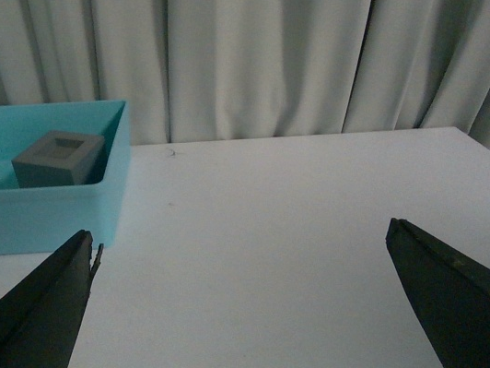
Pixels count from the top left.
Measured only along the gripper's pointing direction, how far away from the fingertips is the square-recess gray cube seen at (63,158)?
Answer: About 34.7 cm.
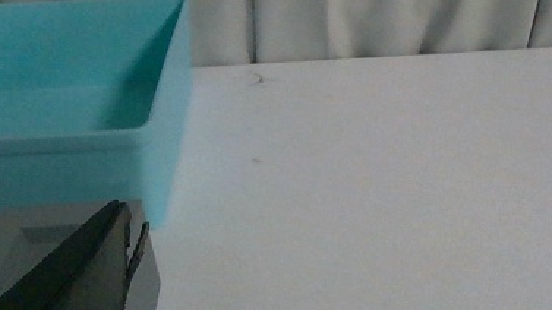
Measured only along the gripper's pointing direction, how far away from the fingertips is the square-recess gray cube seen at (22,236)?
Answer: About 18.2 cm.
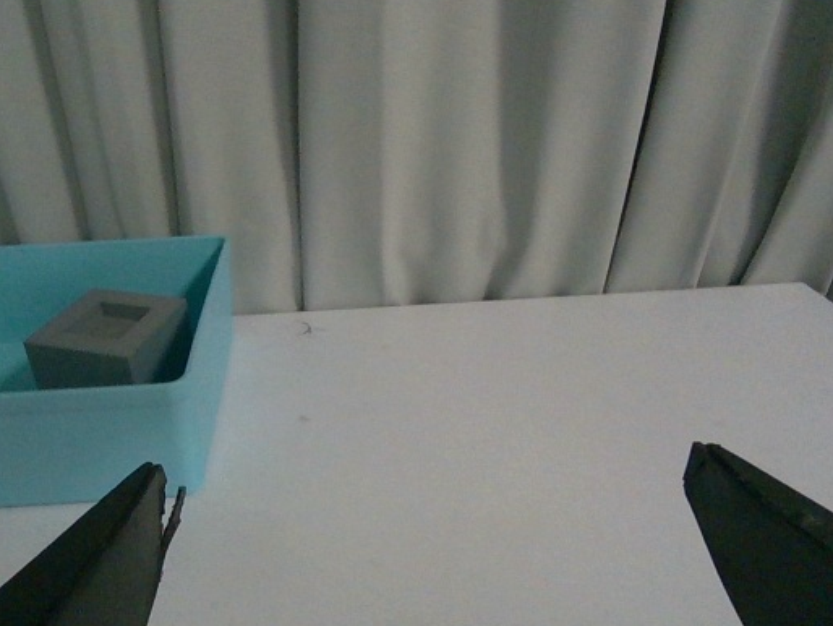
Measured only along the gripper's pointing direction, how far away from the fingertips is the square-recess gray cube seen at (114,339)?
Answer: About 33.7 cm.
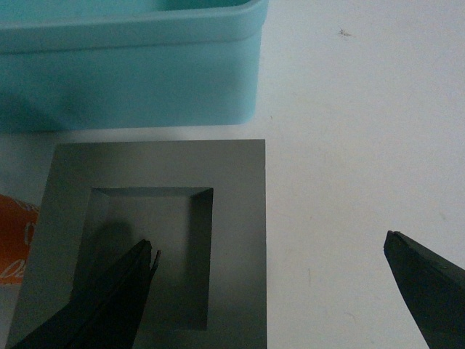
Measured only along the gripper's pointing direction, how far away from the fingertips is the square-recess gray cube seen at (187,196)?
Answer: About 2.9 cm.
